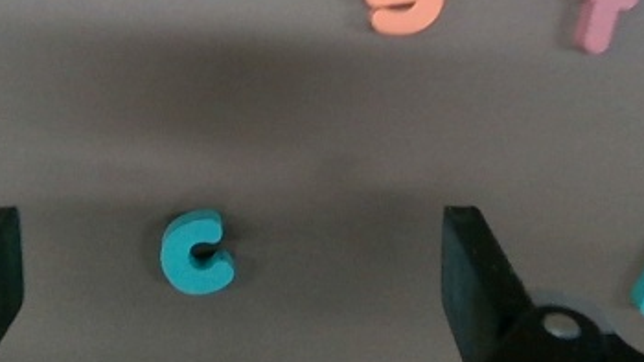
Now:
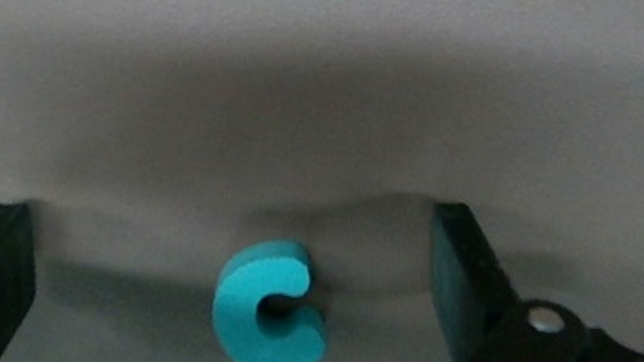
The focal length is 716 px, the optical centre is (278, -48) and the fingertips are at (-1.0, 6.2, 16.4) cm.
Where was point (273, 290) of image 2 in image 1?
[199, 240]
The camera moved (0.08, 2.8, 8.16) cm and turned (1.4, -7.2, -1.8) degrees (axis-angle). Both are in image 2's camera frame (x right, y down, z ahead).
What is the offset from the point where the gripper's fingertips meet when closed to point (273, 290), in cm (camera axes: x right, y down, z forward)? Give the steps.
Same point in image 1: (199, 240)
Lens distortion: small
Corrected for the turn = (199, 240) rotated by (-1.4, 7.2, 1.8) degrees = (280, 257)
Disparity in y = 257 - 290 = -33 px
Pixels from centre = 257 - (-48) = 305 px
Depth = (focal length * move down - pixels from centre * move ahead) / disparity = (716 * 2.8 - 305 * 8.16) / (-33) = (2004.8 - 2488.8) / (-33) = -484 / (-33) = 14.7 cm
Right of the camera = (x - centre x) * depth / focal length = (273 - 278) * 14.7 / 716 = -0.1 cm
Down from the camera = (y - centre y) * depth / focal length = (290 - (-48)) * 14.7 / 716 = 6.9 cm
Offset = (right, down, depth) - fingertips = (-0.1, 6.9, 14.7) - (-1.0, 6.2, 16.4) = (0.9, 0.7, -1.7) cm
Would the fingertips close on that exact spot? yes
